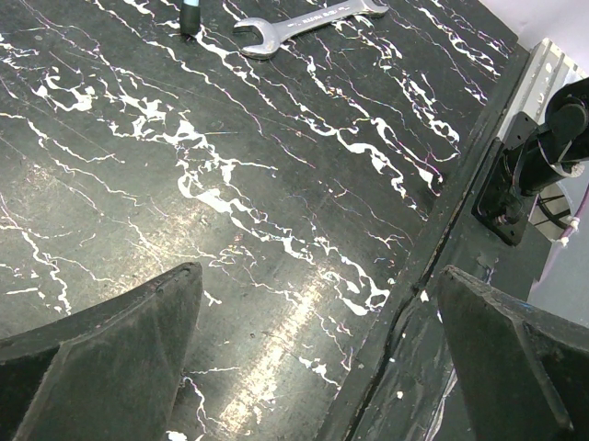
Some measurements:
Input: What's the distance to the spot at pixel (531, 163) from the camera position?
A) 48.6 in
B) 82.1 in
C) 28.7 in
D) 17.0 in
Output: D)
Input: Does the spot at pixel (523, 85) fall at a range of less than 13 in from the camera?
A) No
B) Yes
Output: A)
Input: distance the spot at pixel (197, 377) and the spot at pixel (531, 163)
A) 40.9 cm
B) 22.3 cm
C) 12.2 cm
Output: A)
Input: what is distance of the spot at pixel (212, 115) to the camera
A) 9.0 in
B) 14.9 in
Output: B)
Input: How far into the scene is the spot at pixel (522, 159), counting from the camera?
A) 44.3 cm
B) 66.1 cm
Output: A)
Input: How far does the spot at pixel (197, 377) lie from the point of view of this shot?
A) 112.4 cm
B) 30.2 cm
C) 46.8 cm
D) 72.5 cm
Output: B)
